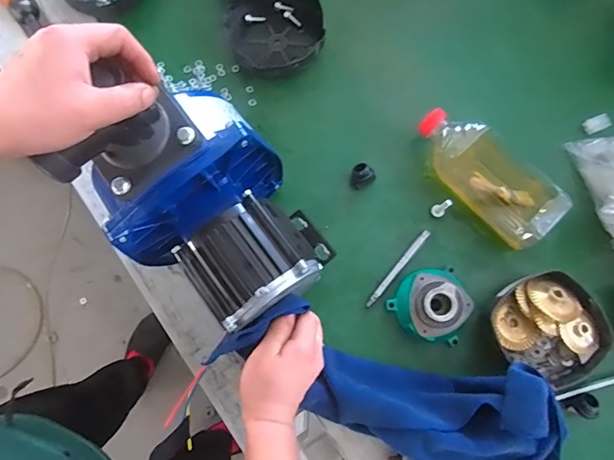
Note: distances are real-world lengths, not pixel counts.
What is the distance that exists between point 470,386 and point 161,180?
0.44 metres

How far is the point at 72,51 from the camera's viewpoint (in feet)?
1.11

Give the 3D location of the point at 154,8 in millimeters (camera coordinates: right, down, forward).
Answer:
(-245, -356, 734)

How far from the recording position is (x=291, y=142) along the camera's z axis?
678 mm

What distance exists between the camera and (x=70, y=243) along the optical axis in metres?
1.38

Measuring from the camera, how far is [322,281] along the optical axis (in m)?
0.64

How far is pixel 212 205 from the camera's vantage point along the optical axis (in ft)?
1.72

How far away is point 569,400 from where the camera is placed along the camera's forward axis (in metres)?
0.59

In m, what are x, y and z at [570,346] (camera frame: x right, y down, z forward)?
(0.334, 0.148, 0.580)

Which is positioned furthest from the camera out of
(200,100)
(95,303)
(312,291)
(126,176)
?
(95,303)

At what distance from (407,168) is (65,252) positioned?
113.4 cm

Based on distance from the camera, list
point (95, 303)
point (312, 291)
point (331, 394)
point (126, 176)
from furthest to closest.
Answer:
point (95, 303) → point (312, 291) → point (331, 394) → point (126, 176)

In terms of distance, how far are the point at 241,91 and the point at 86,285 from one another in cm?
96.0

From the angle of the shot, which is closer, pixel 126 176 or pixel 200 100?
pixel 126 176

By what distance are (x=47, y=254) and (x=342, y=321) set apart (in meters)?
1.12

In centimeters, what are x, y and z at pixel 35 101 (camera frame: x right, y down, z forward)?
(-19.1, -9.0, 32.2)

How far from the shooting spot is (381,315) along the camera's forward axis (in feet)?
2.04

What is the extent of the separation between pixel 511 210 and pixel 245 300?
0.40 meters

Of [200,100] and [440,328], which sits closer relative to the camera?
[200,100]

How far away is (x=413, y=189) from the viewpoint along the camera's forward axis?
2.161ft

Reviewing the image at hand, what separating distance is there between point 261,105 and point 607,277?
0.55 metres

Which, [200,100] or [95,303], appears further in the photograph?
[95,303]

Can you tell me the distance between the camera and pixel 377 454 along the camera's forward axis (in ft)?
1.95
